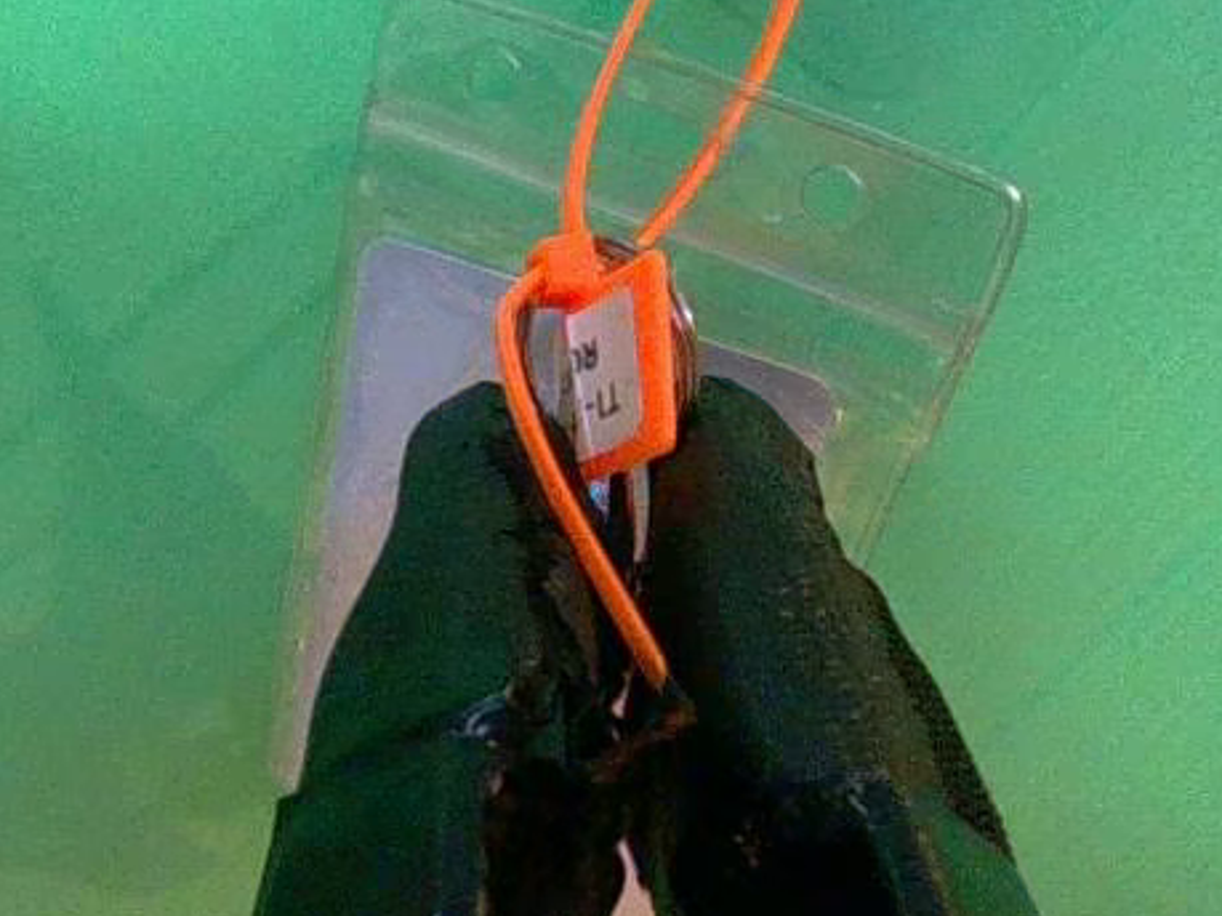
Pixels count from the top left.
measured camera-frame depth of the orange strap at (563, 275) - 91 millimetres
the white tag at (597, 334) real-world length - 12 millimetres
